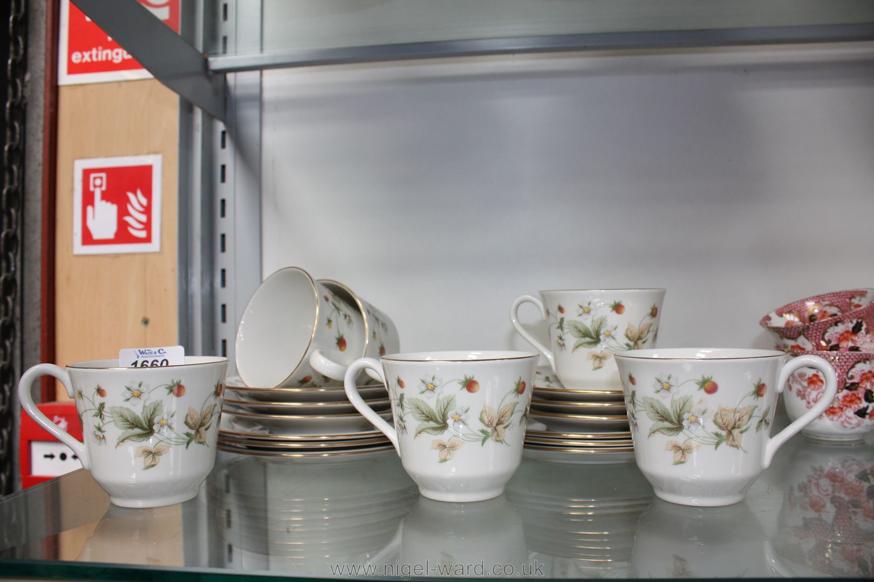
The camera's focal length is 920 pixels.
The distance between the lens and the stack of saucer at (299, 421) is 693mm.
